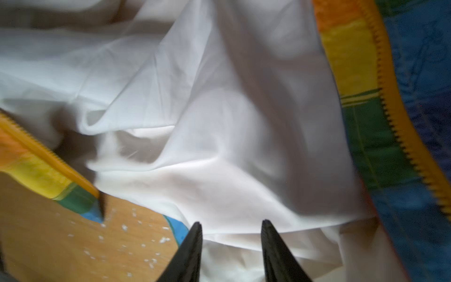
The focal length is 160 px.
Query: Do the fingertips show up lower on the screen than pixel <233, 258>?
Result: No
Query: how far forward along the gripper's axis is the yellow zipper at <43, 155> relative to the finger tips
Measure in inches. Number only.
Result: 3.3
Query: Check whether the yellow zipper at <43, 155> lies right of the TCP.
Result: No
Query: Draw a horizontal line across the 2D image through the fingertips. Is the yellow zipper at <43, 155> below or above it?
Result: Above
